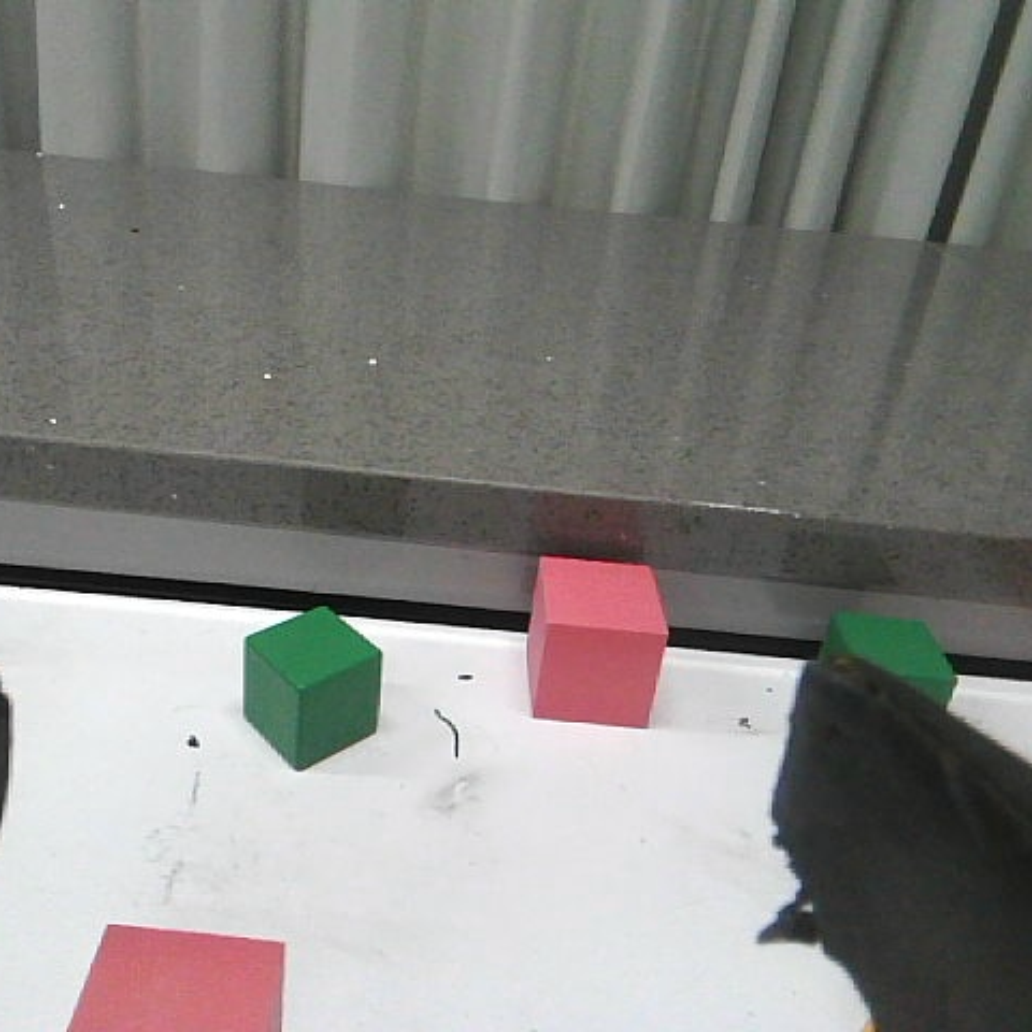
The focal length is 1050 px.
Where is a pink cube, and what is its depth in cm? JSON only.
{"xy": [596, 639], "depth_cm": 51.0}
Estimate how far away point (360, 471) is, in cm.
55.8
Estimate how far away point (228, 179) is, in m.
1.091
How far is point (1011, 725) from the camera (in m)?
0.563
